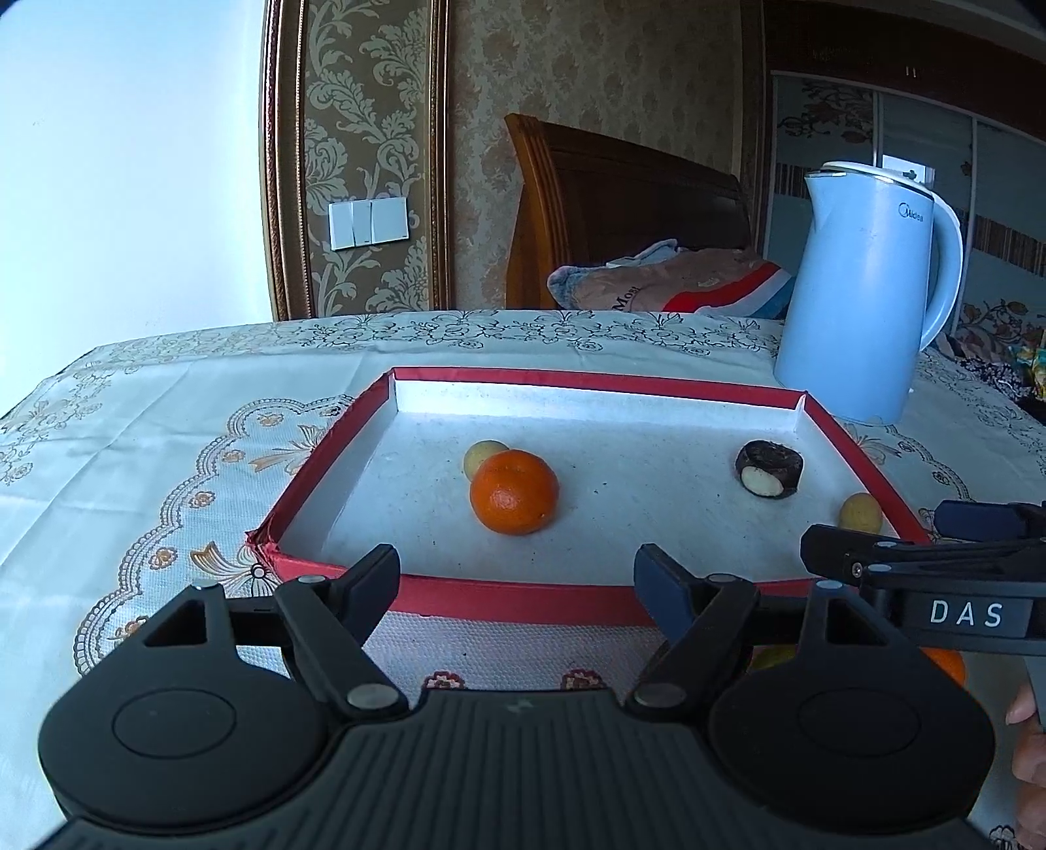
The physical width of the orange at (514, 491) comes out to 4.2 cm.
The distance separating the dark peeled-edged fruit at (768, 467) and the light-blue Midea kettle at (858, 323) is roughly 21.3 cm.
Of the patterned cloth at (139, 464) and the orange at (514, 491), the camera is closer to the orange.
